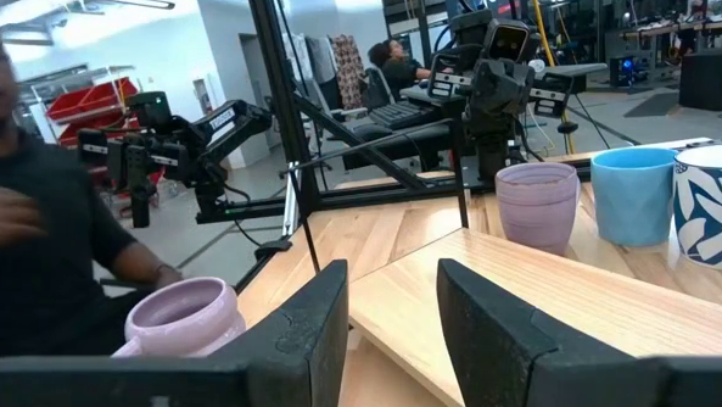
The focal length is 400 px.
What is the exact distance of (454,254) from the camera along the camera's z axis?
433mm

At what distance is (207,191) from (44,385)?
2.753ft

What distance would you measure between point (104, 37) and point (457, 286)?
5406mm

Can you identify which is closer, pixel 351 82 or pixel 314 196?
pixel 314 196

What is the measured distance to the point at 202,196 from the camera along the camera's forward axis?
0.823m

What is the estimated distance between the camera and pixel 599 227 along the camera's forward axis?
486 mm

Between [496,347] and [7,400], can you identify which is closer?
[7,400]

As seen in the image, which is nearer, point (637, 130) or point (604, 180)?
point (604, 180)

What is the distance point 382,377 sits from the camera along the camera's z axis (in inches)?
13.26

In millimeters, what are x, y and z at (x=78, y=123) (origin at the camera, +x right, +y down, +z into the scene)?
(-2712, -765, 3751)

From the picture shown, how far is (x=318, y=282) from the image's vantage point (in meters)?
0.089

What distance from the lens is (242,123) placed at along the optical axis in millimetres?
905

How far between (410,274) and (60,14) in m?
5.378

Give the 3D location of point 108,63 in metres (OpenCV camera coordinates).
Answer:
(-2.807, -1.551, 4.358)

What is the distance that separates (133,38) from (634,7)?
222.94 inches

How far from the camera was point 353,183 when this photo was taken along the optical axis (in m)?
0.888

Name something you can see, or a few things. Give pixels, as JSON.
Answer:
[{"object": "person", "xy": [22, 228]}]

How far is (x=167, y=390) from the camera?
0.115ft
